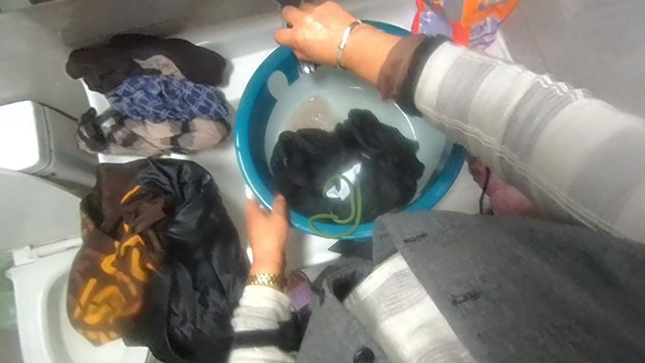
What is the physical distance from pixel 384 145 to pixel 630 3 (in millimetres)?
373

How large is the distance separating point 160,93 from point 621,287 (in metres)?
0.636

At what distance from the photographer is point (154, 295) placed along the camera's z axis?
0.545 metres

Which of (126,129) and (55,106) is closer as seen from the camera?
(126,129)

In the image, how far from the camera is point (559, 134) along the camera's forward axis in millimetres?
271

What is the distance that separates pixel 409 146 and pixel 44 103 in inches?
30.23

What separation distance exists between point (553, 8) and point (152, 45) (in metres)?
0.678

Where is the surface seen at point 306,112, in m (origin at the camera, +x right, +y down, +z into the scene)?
(-0.033, -0.144, 0.723)

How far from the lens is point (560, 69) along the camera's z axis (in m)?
0.574

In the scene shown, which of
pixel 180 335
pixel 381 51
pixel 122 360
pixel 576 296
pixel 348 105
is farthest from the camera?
pixel 122 360

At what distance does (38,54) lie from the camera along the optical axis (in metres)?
0.605

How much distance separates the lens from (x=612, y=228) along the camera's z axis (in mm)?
233

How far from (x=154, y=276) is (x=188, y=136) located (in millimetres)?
262

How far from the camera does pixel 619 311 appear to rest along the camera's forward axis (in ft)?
0.598

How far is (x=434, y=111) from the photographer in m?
0.367

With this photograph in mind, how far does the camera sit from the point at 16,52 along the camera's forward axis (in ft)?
1.922

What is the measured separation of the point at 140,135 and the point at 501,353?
630 millimetres

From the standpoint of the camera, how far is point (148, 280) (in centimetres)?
53.5

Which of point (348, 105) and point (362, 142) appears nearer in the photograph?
point (362, 142)

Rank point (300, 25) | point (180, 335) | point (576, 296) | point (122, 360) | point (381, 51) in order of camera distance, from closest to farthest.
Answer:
point (576, 296) → point (381, 51) → point (300, 25) → point (180, 335) → point (122, 360)

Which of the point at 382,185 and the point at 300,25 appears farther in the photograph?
the point at 382,185

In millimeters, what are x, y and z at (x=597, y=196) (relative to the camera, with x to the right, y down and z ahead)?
(192, 11, 243)

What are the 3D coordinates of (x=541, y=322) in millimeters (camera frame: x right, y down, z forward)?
(127, 82, 201)
